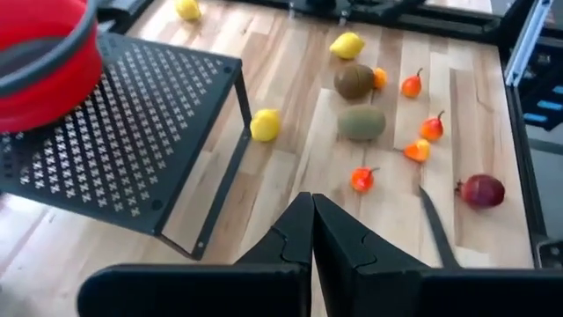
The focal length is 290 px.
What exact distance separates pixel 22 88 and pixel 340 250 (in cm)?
27.6

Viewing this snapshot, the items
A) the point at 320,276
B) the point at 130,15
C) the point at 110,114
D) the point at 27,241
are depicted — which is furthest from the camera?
the point at 130,15

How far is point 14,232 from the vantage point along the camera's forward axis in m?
0.368

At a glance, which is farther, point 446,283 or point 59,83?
point 59,83

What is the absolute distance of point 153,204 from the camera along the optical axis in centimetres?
24.5

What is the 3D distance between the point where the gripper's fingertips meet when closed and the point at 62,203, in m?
0.243

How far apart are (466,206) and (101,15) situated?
71.9 centimetres

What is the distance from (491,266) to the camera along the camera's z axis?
35.0cm

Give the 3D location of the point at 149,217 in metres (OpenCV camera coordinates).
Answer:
(-0.113, 0.048, 0.240)

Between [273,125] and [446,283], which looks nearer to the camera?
[446,283]

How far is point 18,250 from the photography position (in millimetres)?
357

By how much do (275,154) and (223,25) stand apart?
13.01 inches

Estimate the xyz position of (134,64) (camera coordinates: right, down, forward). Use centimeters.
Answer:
(-17.5, -11.2, 33.1)

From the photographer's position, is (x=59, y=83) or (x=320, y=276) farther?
(x=59, y=83)

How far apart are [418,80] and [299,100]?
19.9 centimetres

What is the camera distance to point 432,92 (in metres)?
0.494

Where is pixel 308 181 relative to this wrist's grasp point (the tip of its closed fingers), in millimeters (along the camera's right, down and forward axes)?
(25, 11, 299)

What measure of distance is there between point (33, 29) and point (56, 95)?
0.141 m

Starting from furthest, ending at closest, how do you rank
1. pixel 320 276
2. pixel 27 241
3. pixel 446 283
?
pixel 27 241, pixel 320 276, pixel 446 283

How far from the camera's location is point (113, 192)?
0.819 ft

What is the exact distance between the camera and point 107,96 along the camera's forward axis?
1.005 feet

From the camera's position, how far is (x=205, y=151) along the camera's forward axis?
1.419 ft

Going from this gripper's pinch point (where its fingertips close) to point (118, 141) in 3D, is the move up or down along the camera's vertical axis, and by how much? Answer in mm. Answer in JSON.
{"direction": "up", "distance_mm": 38}

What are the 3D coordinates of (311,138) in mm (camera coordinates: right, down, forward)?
(44, -34, 445)

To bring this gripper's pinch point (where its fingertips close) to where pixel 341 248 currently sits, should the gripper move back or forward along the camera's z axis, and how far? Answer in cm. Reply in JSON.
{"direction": "back", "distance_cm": 4.5}

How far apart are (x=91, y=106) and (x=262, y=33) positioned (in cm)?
37.3

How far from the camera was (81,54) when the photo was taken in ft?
0.823
